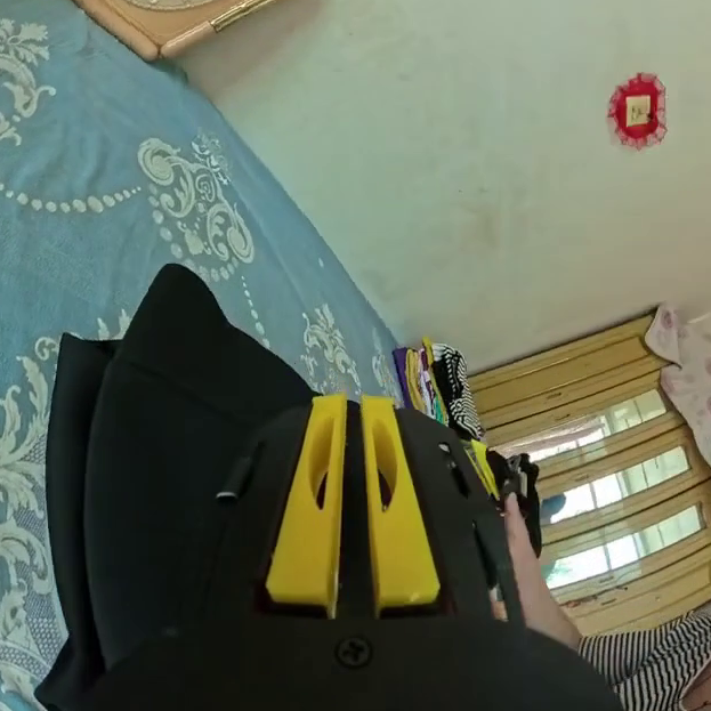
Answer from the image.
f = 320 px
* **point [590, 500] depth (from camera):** 148 cm
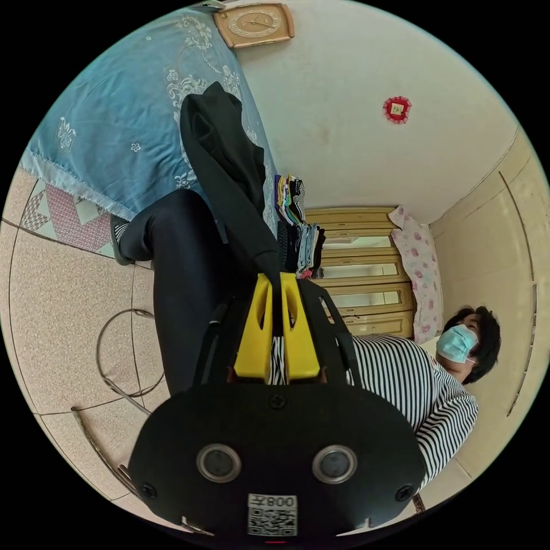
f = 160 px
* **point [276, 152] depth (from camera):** 129 cm
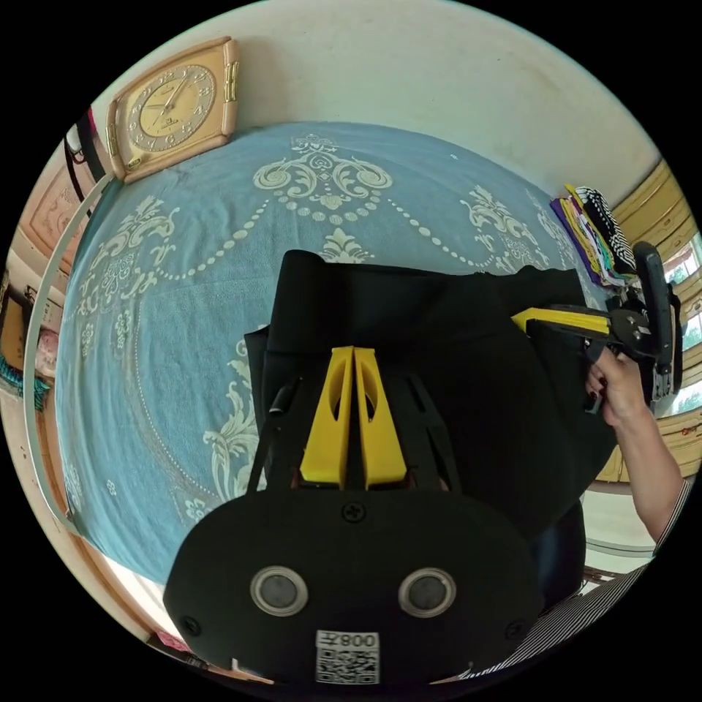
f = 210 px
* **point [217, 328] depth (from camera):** 21 cm
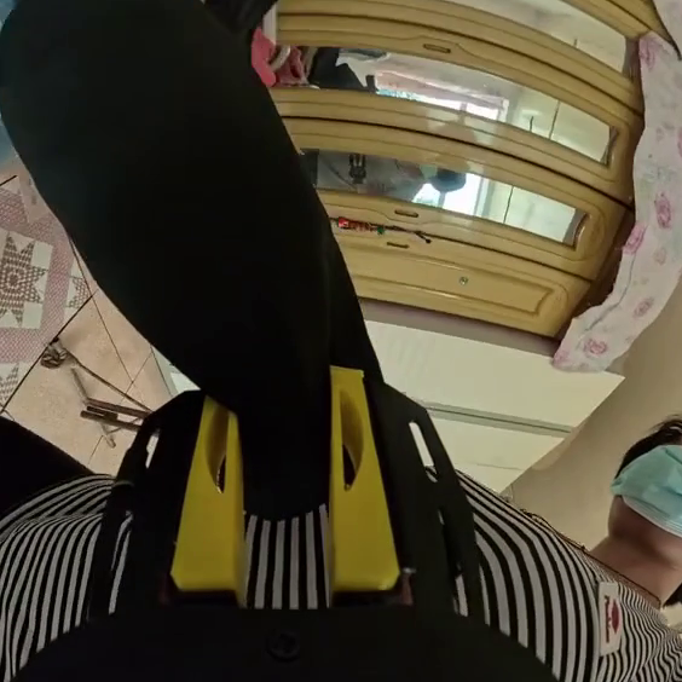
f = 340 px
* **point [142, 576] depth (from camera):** 5 cm
